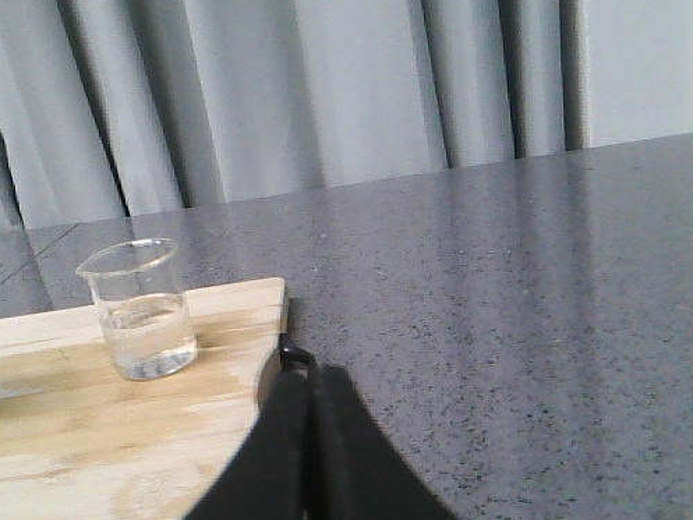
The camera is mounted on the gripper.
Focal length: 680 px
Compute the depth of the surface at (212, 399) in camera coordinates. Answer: Around 31.7 centimetres
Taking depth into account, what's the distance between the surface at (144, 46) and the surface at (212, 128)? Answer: Around 11.3 centimetres
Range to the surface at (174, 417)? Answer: Around 30.7 centimetres
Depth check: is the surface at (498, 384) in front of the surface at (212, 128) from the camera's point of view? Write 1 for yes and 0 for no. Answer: 1
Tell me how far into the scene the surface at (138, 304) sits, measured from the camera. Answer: Around 33.3 centimetres
